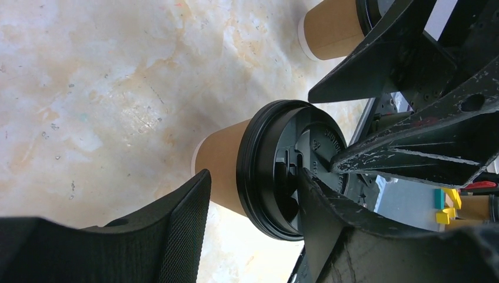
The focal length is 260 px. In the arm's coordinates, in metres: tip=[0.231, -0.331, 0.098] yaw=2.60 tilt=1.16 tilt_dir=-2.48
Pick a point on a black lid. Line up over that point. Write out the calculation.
Black lid: at (293, 138)
Spot straight below the gripper: (253, 174)
Error right in the image ~ 0.014 m
Error up in the image ~ 0.020 m
Image right, in the arm's axes = (cos(yaw), sin(yaw)) = (cos(2.60), sin(2.60)) = (-0.857, 0.516)
Image up, in the arm's axes = (-sin(yaw), cos(yaw)) = (-0.516, -0.857)
Move = error right * image right + error up * image up = 0.014 * (-0.857, 0.516) + 0.020 * (-0.516, -0.857) = (-0.022, -0.010) m
New position = tip + move = (0.231, -0.331) + (-0.022, -0.010) = (0.209, -0.341) m
Length of the move = sqrt((-0.022)**2 + (-0.010)**2) = 0.024 m
Lined up already (within 0.02 m)? 0.024 >= 0.02, so no
